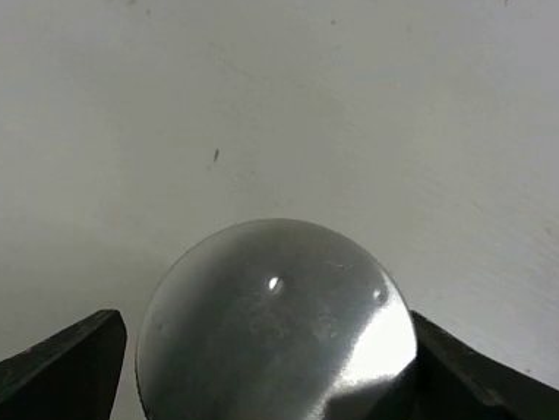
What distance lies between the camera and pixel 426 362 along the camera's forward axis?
115 mm

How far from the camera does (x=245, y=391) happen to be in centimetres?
10.8

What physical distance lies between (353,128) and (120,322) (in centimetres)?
17.4

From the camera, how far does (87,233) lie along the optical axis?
0.874ft

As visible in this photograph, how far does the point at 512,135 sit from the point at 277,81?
0.403ft

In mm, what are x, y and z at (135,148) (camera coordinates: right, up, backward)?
(-70, 29, -279)

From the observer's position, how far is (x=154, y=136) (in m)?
0.282

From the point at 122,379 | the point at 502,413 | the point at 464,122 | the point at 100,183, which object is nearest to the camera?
the point at 502,413

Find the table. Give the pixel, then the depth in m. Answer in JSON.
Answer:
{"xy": [255, 78], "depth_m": 0.293}

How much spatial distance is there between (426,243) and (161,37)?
0.551ft

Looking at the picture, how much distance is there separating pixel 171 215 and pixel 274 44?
0.103 m

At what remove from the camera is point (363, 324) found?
11.3 cm

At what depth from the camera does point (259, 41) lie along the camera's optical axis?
0.299 m

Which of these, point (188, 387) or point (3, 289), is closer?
point (188, 387)

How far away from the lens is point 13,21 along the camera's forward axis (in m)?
0.293

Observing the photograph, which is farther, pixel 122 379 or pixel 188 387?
pixel 122 379

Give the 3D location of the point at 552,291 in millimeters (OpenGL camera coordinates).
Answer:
(132, -40, -274)

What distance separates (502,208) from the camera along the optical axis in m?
0.284
